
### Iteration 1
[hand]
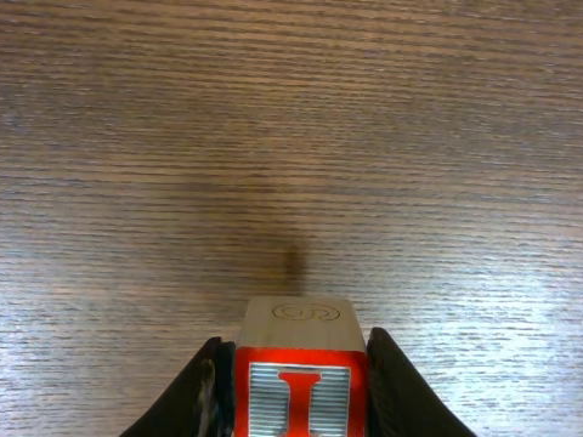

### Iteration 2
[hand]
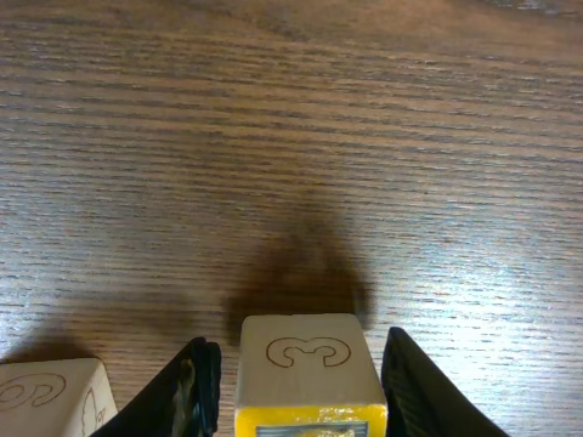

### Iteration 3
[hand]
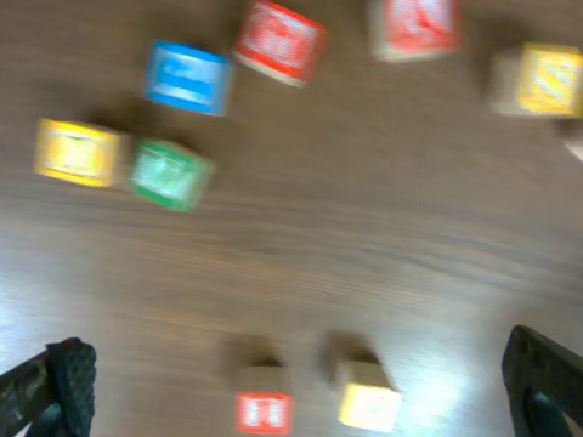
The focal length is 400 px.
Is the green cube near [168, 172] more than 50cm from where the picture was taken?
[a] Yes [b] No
b
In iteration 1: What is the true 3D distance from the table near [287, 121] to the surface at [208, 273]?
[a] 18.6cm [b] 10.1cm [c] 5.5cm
c
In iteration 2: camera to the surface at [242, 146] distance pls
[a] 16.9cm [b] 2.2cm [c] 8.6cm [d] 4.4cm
c
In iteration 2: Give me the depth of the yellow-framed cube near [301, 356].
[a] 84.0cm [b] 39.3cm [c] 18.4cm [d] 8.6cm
d
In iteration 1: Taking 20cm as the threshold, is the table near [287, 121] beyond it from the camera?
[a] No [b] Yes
a
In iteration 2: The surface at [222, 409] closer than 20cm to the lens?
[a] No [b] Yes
b
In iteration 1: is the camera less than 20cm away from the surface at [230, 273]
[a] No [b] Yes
b
